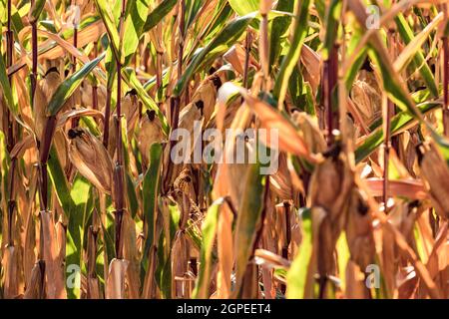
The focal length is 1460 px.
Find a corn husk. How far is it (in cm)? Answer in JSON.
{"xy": [91, 159], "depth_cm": 414.9}
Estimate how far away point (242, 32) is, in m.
3.951
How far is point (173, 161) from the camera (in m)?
4.088
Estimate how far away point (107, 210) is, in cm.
450.2
